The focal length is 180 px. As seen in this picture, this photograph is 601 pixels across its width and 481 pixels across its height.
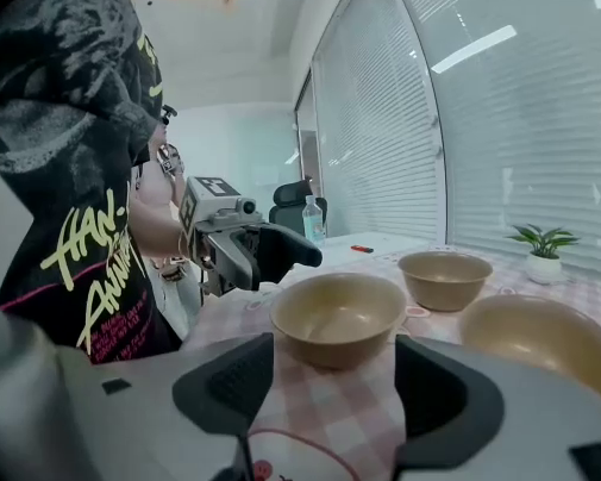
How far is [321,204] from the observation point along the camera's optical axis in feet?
3.354

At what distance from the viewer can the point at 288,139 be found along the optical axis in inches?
83.24

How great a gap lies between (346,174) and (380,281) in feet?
3.179

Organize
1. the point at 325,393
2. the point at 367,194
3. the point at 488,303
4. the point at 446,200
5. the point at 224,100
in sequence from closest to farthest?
the point at 325,393
the point at 488,303
the point at 446,200
the point at 367,194
the point at 224,100

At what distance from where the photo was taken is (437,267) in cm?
21.4

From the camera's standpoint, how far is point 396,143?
1.906ft

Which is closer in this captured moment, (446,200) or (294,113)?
(446,200)

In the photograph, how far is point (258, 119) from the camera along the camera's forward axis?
6.667 ft

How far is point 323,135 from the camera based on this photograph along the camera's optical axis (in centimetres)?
126.6

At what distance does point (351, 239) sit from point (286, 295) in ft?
1.739

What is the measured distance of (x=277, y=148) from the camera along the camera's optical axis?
210.5cm

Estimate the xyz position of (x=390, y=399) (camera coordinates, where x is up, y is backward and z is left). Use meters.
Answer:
(-0.107, -0.084, -0.056)

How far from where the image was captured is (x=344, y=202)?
1.107 meters

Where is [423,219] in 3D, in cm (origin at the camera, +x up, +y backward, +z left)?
(7.6, -51.7, -40.7)

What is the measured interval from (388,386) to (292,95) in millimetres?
2796

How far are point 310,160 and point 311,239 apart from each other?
1880mm

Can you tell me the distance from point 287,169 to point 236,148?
2.191 ft

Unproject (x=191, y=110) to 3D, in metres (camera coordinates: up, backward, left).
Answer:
(1.626, -1.879, 1.421)

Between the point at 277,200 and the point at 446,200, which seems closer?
the point at 446,200

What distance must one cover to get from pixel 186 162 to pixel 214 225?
2.329m

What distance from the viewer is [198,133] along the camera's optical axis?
193.4 centimetres

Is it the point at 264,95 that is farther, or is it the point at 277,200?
the point at 264,95

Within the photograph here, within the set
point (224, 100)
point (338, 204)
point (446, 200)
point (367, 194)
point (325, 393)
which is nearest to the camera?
point (325, 393)
